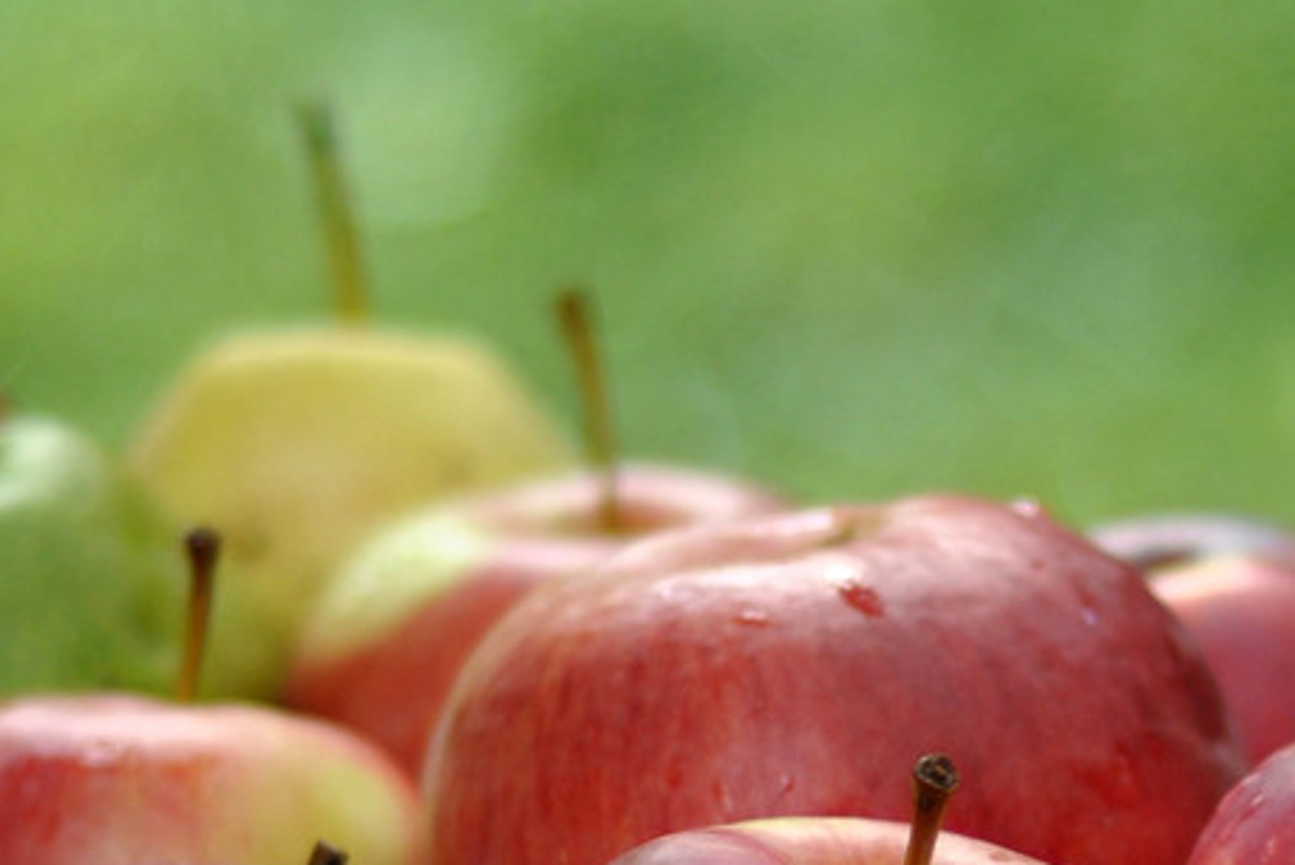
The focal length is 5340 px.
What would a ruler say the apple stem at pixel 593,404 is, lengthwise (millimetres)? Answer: 30
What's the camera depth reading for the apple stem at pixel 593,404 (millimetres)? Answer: 656
